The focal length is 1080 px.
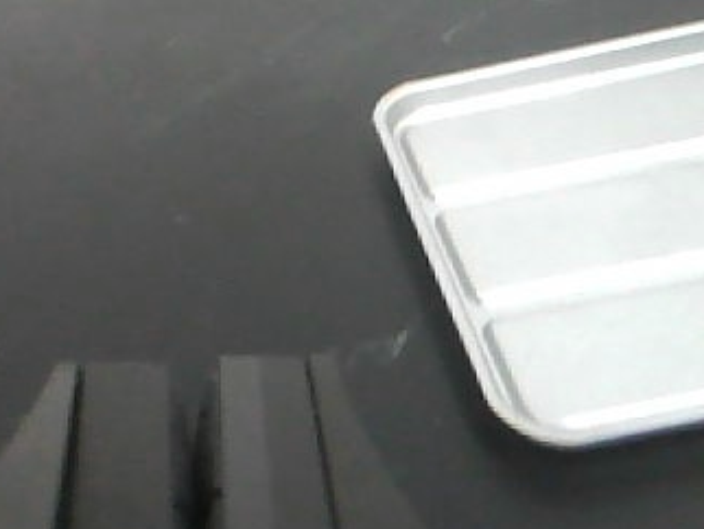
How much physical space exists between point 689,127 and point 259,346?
14.9 cm

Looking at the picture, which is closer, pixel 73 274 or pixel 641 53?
pixel 73 274

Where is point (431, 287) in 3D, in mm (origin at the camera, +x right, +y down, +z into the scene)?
(22, 6, 307)

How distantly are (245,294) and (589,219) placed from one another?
100 millimetres

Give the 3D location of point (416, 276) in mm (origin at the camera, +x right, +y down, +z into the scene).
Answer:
(18, 3, 311)

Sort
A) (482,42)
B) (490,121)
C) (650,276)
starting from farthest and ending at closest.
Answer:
(482,42)
(490,121)
(650,276)

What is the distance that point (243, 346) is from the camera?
297mm

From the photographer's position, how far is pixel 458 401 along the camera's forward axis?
279mm

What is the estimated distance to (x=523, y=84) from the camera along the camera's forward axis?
0.364 meters

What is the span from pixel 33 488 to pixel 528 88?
298 millimetres

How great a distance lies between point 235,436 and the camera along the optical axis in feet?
0.320

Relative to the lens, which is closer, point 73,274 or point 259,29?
point 73,274

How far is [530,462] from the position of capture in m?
0.265

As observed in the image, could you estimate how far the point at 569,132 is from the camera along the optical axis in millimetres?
347

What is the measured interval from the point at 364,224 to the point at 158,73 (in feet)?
0.398

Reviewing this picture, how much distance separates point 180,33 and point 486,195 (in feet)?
0.516

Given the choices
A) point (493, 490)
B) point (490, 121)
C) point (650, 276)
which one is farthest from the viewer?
point (490, 121)

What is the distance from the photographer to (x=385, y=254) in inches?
12.52

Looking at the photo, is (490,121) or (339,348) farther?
(490,121)

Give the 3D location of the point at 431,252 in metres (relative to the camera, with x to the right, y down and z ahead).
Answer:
(0.022, -0.004, 0.308)

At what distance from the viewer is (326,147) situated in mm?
357

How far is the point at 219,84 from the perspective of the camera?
391 mm

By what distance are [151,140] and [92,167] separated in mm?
23
